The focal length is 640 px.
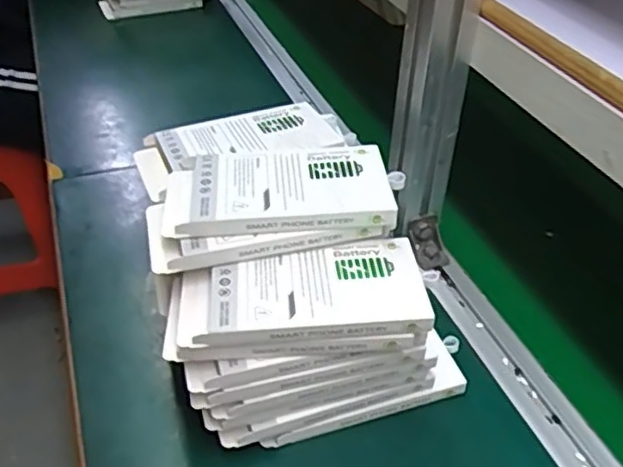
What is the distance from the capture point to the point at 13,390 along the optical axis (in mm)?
1256

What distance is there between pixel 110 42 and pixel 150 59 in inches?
2.43

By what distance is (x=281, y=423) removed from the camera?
0.420m

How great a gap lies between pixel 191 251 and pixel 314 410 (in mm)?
133

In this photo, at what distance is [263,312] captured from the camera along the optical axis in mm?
378

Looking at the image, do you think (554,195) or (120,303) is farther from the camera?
(554,195)

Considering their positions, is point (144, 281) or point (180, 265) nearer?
point (180, 265)

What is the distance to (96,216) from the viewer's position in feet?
2.012

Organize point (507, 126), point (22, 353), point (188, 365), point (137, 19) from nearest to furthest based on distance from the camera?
point (188, 365) < point (507, 126) < point (137, 19) < point (22, 353)

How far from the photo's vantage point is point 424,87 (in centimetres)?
49.1

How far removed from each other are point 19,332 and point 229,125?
1025 millimetres

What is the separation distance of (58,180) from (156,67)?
31.6cm

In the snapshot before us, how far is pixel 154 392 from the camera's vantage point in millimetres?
459

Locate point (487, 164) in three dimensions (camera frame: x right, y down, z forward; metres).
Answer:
(0.163, -0.064, 0.592)

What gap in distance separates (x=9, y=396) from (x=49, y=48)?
0.737 m

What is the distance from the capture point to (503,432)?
1.460ft

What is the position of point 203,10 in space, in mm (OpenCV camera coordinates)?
(-166, -342, 983)

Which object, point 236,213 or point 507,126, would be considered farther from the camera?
point 507,126

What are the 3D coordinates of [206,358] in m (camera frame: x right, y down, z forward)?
(-0.062, 0.074, 0.382)

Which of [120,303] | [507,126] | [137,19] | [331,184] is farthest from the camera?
[137,19]

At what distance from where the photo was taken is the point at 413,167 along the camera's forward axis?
21.21 inches

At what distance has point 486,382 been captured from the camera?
18.70 inches
